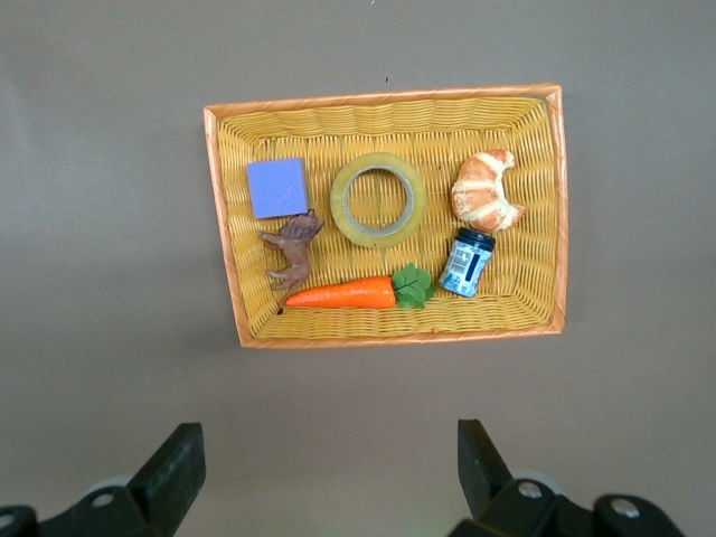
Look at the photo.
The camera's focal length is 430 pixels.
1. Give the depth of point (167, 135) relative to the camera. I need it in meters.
0.542 meters
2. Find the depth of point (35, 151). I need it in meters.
0.548 meters
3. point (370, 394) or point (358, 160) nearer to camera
point (358, 160)
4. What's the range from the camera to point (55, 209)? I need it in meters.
0.561 meters
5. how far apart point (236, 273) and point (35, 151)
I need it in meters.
0.315 meters
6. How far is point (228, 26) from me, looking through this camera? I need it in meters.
0.519 meters
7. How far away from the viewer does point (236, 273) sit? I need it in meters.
0.507 meters
